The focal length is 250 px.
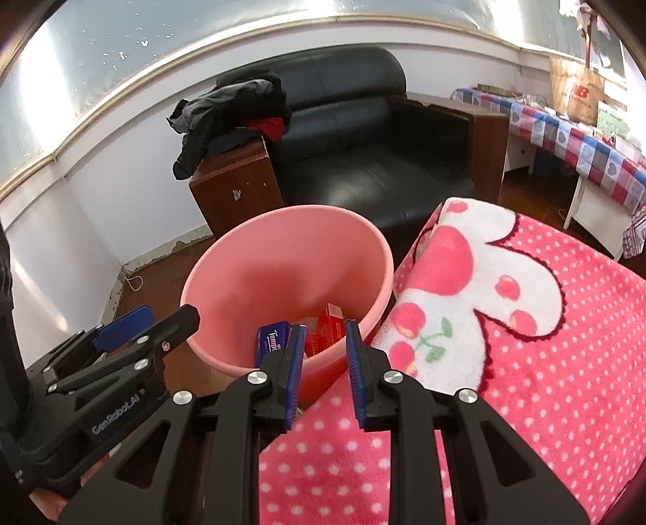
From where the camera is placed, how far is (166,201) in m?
1.121

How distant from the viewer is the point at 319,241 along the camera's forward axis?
32.8 cm

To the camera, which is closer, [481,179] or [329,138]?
[481,179]

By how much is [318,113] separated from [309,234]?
2.461 feet

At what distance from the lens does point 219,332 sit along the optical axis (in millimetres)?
271

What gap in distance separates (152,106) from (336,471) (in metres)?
1.355

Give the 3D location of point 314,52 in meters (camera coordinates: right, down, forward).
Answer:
(-0.040, -0.909, 0.768)

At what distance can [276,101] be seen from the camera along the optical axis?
588 mm

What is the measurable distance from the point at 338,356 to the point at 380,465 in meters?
0.088

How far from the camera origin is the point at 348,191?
67.0 centimetres

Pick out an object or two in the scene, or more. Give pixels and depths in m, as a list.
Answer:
- pink blanket [524, 322]: 0.170 m
- bucket [282, 263]: 0.349 m

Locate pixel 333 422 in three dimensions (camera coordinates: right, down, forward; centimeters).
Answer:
(0.6, 10.9, 14.9)

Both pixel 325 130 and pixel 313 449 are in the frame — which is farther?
pixel 325 130

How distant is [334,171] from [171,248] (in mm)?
1094

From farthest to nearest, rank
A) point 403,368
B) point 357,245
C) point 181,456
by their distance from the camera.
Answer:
point 357,245 → point 403,368 → point 181,456

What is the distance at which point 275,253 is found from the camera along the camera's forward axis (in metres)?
0.339

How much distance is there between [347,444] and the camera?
138 mm

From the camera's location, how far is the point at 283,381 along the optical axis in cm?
7.9
